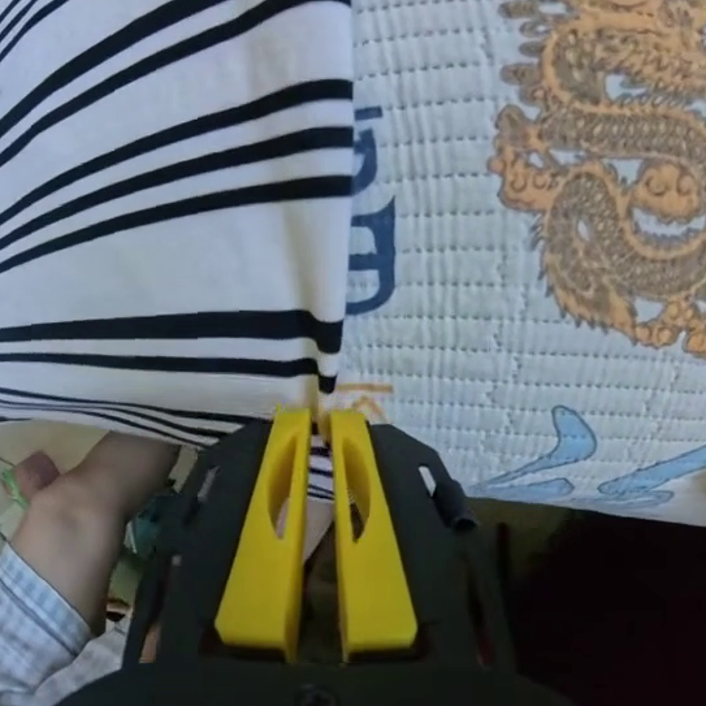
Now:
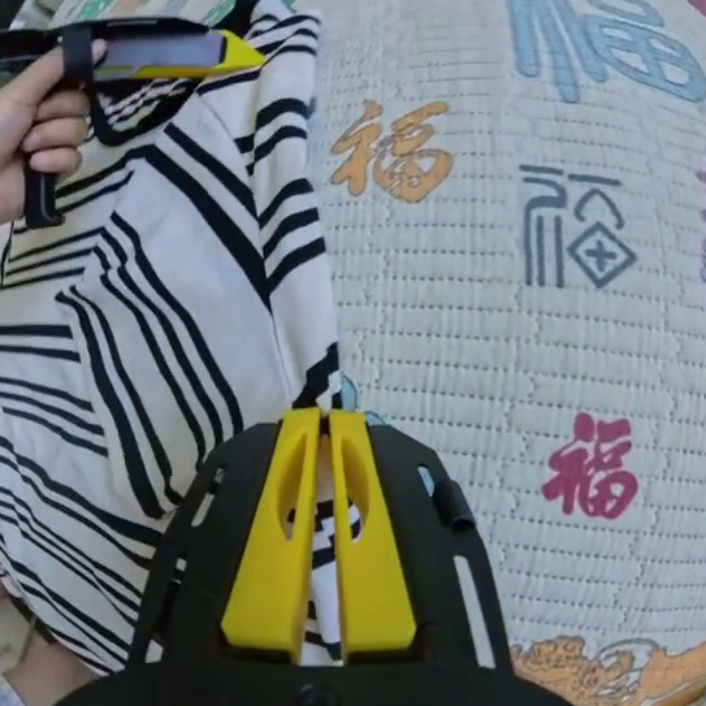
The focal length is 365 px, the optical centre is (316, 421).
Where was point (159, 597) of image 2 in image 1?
on the gripper
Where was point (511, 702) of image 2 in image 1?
on the gripper
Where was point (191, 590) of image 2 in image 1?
on the gripper
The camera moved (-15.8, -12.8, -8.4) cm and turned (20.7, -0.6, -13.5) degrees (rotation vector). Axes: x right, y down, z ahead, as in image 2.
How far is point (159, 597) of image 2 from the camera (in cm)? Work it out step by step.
Same point in image 1: it moves with the camera, so can't triangulate
Depth by eye ~ 6.5 cm
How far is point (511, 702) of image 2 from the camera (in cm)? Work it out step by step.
Same point in image 1: it moves with the camera, so can't triangulate
Depth by eye ~ 4.2 cm
